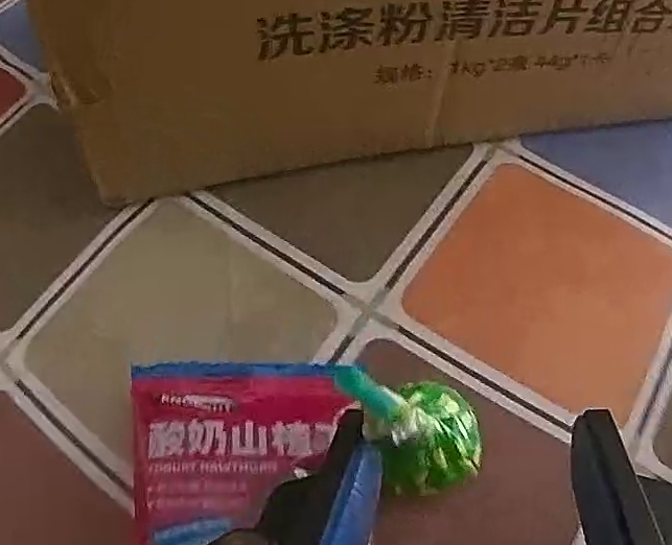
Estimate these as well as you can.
Measured from the camera, the point at column 98, row 288 is 17 centimeters away.
Measured from the camera, the point at column 469, row 292 is 17 centimeters away.
Measured from the camera, the point at column 427, row 350 is 16 centimeters away.
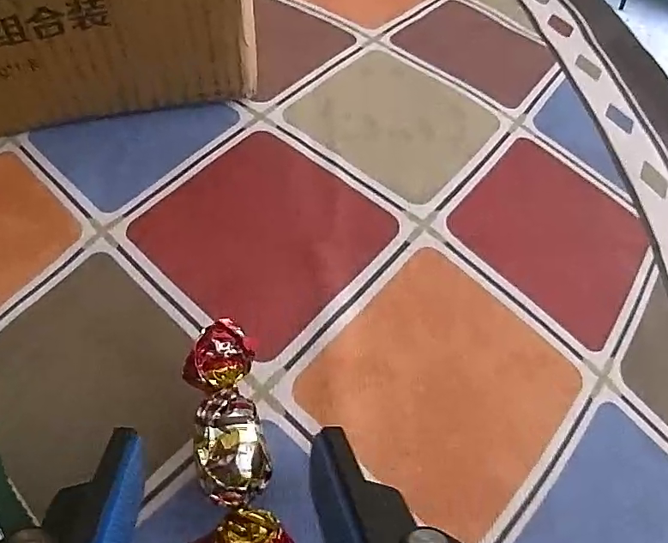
Measured from the camera, the point at column 567, row 481 is 13 centimeters away.
Measured from the camera, the point at column 320, row 118 is 20 centimeters away.
Measured from the camera, the point at column 647, row 211 is 19 centimeters away.
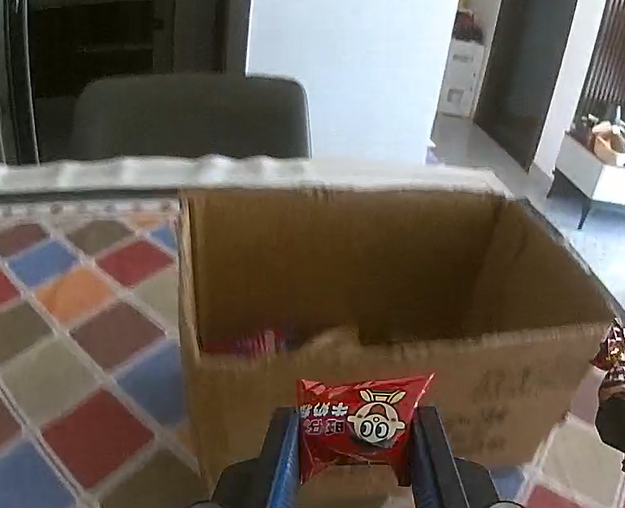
Measured from the camera, the point at column 397, row 203 is 34 centimeters away.
Measured from the camera, the point at column 596, row 245 is 217 centimeters away.
Measured from the camera, the point at column 483, row 490 is 9 centimeters away.
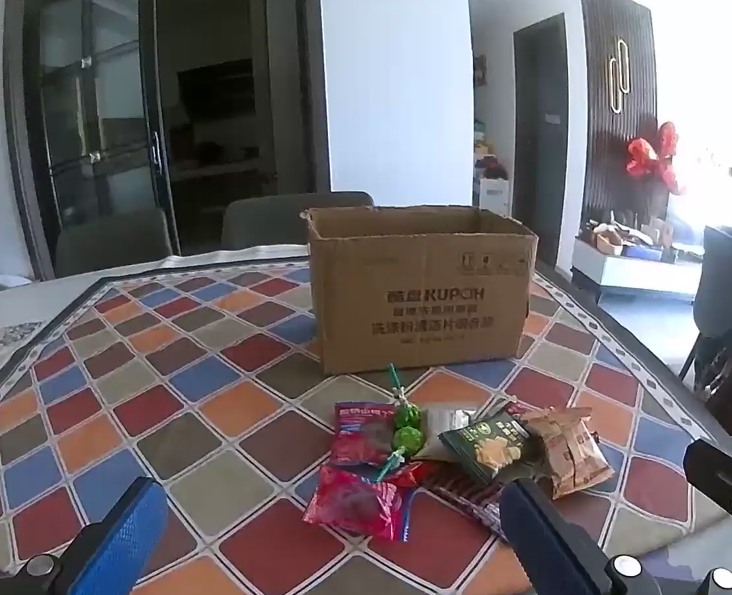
Measured from the camera, the point at column 484, row 212 is 51 centimeters away.
Measured from the camera, the point at column 427, row 115 is 154 centimeters away.
Measured from the camera, the point at column 340, row 509 is 24 centimeters away.
